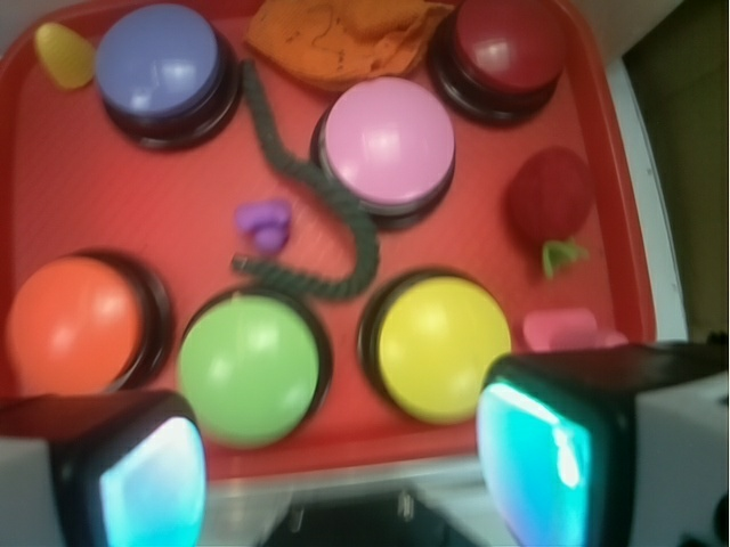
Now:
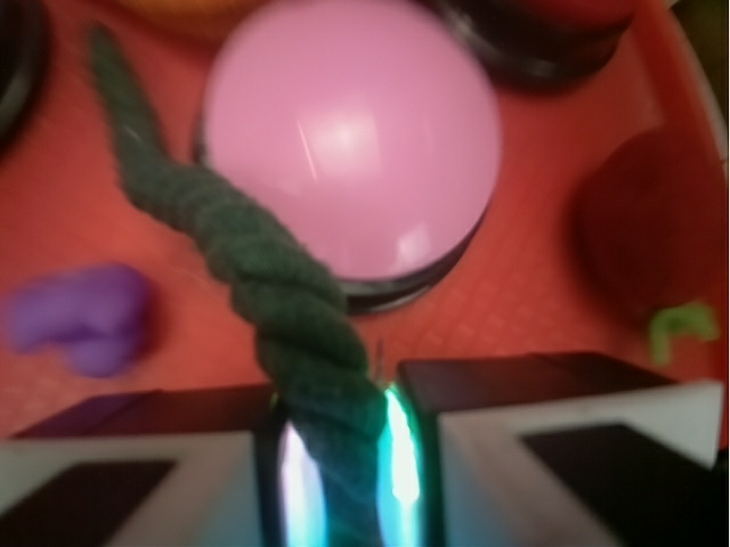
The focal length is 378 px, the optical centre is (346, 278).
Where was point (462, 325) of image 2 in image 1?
[438, 245]
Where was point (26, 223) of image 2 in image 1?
[226, 172]
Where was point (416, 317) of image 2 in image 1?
[414, 238]
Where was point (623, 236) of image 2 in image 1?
[524, 201]
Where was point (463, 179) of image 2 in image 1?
[434, 164]
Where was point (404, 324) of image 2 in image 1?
[407, 240]
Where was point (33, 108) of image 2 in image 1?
[231, 116]
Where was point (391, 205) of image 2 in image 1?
[401, 173]
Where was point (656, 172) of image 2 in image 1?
[540, 168]
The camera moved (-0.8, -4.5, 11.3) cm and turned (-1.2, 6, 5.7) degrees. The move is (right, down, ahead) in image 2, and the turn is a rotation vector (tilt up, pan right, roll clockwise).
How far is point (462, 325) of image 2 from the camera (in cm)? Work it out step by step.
Match in image 1: (438, 245)
Lens distortion: small
Without the rotation = (438, 245) rotated by (1.2, -6, -5.7) degrees = (393, 231)
Parallax in y = 231 - 325 = -94 px
Pixels from centre = 231 - 278 = -47 px
Depth = (focal length * move down - pixels from centre * move ahead) / parallax = (378 * (-4.5) - (-47) * 11.3) / (-94) = (-1701 - (-531.1)) / (-94) = -1169.9 / (-94) = 12.4 cm
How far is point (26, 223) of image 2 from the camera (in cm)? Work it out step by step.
Match in image 1: (226, 172)
Lens distortion: too large to triangulate
Depth by eye: about 10.4 cm
